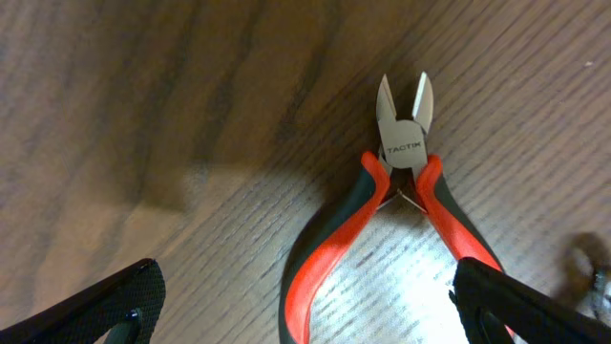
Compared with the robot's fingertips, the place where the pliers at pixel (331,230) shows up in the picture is higher.
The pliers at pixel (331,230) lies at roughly 10.3 cm from the camera.
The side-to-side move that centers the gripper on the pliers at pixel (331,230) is 1.0 cm right.
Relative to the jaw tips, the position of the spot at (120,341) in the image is lower.
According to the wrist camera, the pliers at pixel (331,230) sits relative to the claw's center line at 1.0 cm up.
